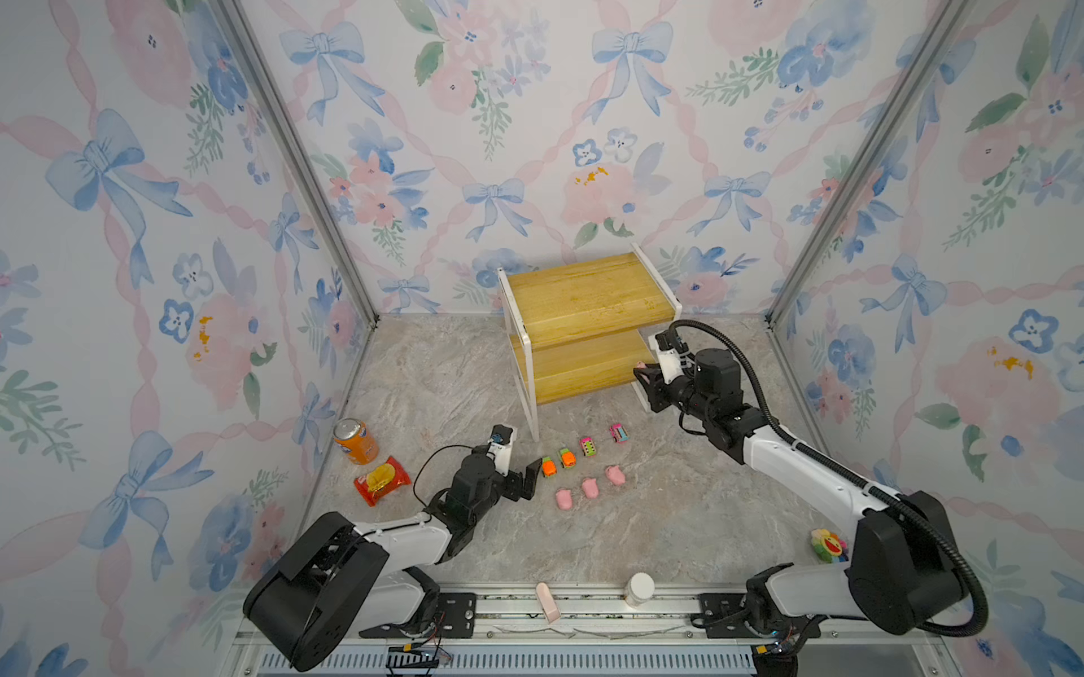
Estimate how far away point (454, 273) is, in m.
1.144
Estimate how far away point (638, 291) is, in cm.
81.1
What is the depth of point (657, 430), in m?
0.996
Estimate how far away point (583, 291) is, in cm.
81.0
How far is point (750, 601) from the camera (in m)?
0.680
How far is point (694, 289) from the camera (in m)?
1.199
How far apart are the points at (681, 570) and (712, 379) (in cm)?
40.4
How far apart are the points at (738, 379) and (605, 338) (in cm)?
22.8
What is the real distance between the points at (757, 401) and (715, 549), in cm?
40.4
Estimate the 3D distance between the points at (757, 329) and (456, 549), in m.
0.991
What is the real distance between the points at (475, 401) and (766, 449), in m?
0.675
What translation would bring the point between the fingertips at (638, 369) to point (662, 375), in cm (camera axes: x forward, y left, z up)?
-10.3, -2.1, -0.9
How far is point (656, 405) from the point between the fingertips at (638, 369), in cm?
11.0
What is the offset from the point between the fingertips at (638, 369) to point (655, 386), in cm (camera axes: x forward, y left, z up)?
-10.9, -0.8, -2.9
